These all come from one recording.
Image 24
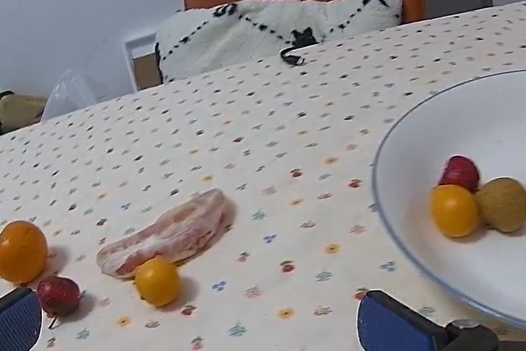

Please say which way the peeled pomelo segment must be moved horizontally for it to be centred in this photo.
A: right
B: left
A
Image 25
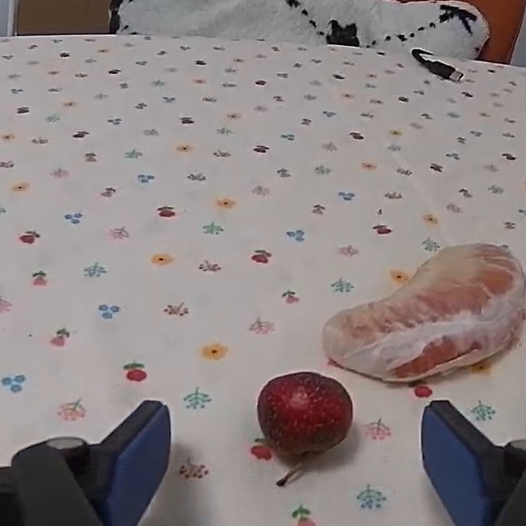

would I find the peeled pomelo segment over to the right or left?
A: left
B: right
B
